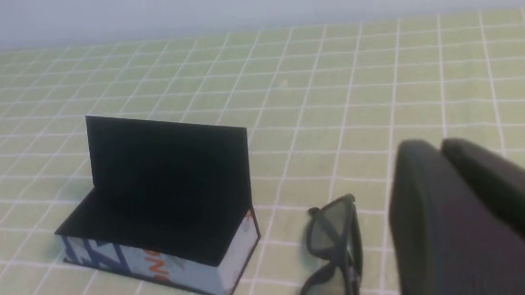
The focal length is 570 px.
[request] What's the minimum gripper opening that fits around the black lid near (171, 191), in centimeters?
[reply] roughly 10.4 centimetres
[request] From the camera, how far is the black lid near (171, 191), in centimeters?
[reply] roughly 49.5 centimetres
